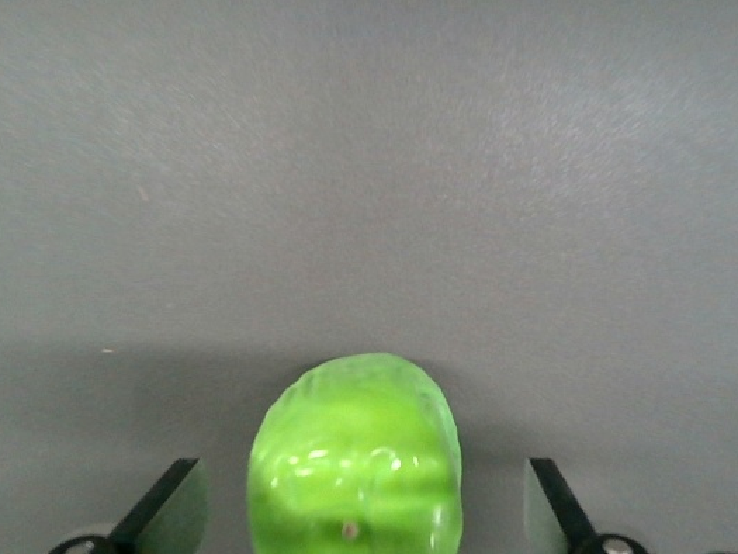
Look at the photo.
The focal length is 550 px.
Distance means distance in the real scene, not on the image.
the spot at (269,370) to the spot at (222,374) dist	1.9 cm
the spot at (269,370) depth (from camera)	21.7 cm
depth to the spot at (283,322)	21.6 cm
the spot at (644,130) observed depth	20.6 cm
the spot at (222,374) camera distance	21.8 cm
